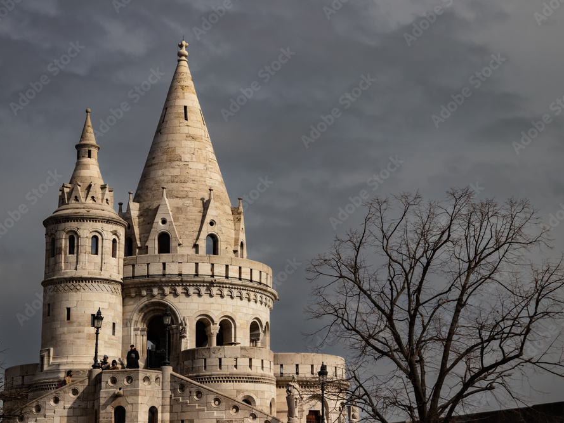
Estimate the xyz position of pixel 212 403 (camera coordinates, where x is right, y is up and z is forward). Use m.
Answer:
(-2.54, -7.03, 34.94)

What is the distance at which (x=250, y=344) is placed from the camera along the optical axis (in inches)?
1811

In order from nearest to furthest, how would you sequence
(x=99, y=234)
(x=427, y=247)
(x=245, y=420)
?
(x=427, y=247) → (x=245, y=420) → (x=99, y=234)

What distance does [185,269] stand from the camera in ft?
145

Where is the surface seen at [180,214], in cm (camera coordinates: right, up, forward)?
(-497, -16, 4663)

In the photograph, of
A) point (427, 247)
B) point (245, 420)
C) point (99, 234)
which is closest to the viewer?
point (427, 247)

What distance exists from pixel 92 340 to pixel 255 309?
28.0 ft

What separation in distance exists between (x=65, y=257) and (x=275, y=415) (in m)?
11.7

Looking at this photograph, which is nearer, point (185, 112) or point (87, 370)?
point (87, 370)

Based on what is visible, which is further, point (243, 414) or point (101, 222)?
point (101, 222)

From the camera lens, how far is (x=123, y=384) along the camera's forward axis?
112 feet

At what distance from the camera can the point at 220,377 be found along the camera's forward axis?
40100 mm

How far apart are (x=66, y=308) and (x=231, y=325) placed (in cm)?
788

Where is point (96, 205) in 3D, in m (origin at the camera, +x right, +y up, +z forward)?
(-8.20, 0.25, 42.24)

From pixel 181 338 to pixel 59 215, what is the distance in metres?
7.80

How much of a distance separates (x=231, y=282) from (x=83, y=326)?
295 inches

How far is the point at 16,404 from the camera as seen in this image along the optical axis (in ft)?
116

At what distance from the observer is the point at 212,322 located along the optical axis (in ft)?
144

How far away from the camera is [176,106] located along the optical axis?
162 ft

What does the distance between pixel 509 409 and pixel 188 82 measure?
3024 centimetres

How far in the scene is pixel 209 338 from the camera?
43.9 meters

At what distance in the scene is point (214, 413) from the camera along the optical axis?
114 ft

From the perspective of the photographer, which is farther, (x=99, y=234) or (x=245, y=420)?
(x=99, y=234)
